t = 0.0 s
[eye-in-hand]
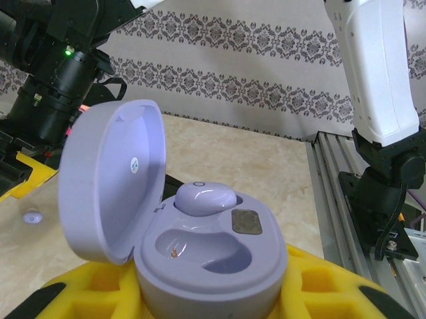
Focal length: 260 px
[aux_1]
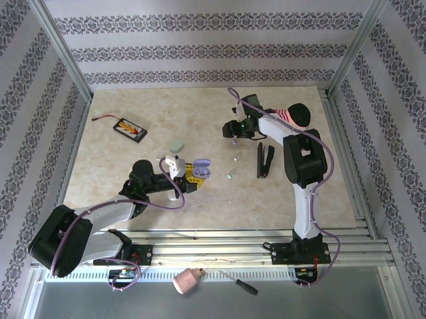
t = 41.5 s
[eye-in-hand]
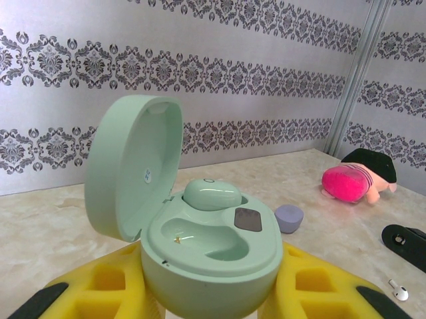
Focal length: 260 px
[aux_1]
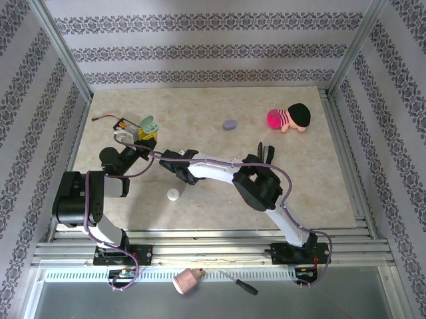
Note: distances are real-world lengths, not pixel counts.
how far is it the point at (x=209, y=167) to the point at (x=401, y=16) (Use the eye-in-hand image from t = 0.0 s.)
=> roughly 338mm
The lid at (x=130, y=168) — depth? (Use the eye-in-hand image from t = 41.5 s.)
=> Depth: 77mm.
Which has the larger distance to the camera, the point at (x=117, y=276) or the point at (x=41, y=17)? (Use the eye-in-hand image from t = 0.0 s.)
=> The point at (x=41, y=17), by depth.
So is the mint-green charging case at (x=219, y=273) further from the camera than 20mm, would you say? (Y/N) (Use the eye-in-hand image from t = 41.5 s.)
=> Y
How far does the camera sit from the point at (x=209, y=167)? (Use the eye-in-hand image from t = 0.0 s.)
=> Depth: 490mm.
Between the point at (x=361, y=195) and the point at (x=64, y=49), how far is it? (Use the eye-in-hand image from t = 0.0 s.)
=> Estimated: 447mm.
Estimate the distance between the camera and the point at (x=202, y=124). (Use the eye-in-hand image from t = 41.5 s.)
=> It's roughly 570mm from the lens.
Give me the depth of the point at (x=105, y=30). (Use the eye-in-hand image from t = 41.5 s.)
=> I'd say 396mm.
